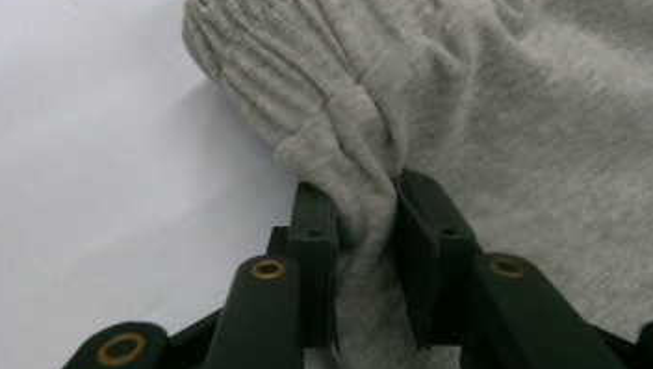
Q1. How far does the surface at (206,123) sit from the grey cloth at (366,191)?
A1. The real-world distance between the grey cloth at (366,191) and the surface at (206,123) is approximately 6.1 centimeters.

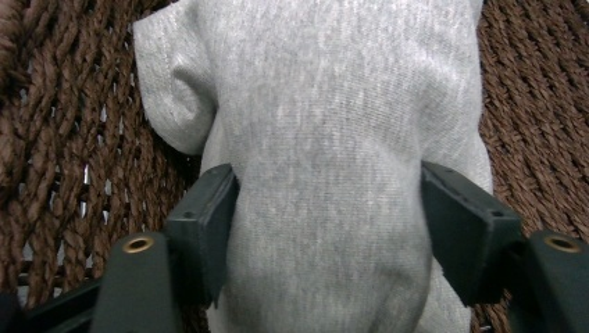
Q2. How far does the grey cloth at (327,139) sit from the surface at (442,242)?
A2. The real-world distance between the surface at (442,242) and the grey cloth at (327,139) is approximately 3.9 centimeters.

